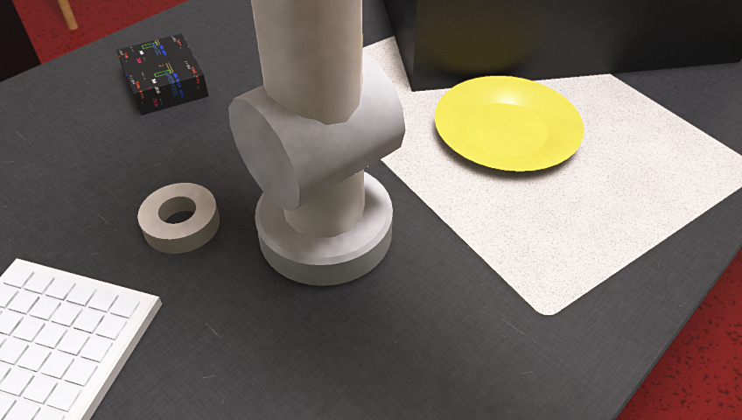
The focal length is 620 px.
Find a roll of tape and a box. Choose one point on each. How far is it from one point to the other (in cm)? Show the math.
Roll of tape: pixel (172, 205), depth ≈ 54.9 cm
Box: pixel (163, 73), depth ≈ 64.9 cm
Difference across the image ≈ 14.4 cm
Depth difference = 64.9 - 54.9 = 10.0 cm
Distance = √(difference across the image² + depth difference²) = √(14.4² + 10.0²) = 17.5 cm
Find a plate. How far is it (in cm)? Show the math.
Position in the image: (509, 123)
Edges: (435, 114), (583, 132)
Size in the image = √((583 - 435)² + (132 - 114)²) = 149 px
Physical size ≈ 14.4 cm
Distance = focal length · physical size / size in the image = 620 · 14.4 / 149 = 59.9 cm
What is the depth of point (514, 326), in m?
0.477
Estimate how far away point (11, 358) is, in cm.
44.0
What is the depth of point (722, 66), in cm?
70.9
